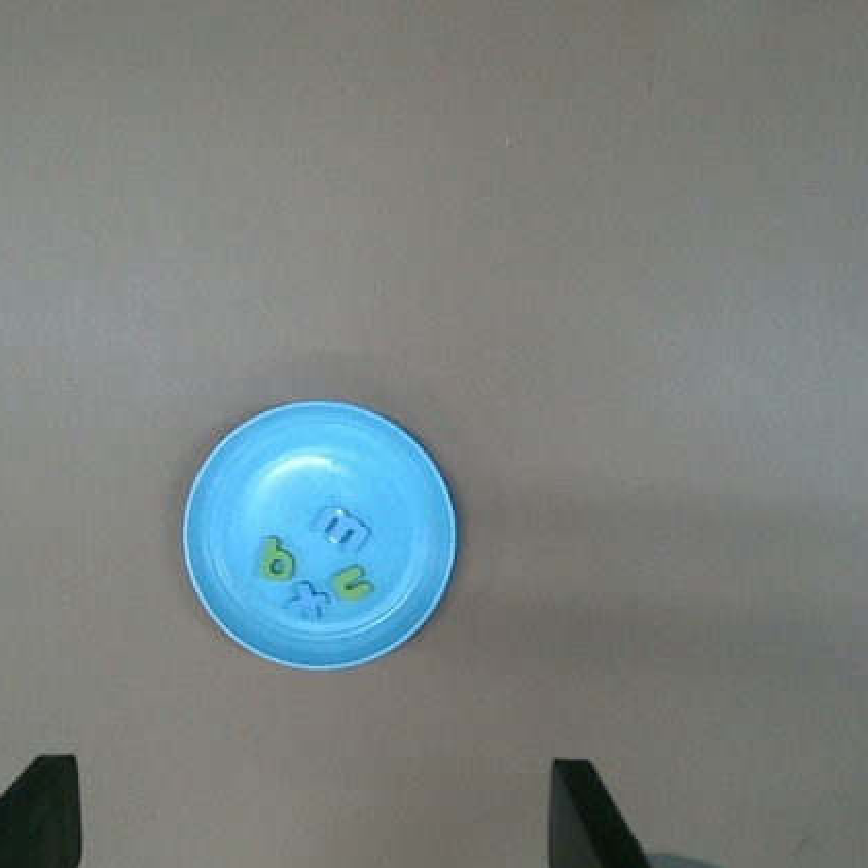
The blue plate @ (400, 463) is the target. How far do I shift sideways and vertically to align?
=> 3.6 cm right, 5.3 cm up
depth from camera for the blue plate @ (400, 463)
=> 59.6 cm
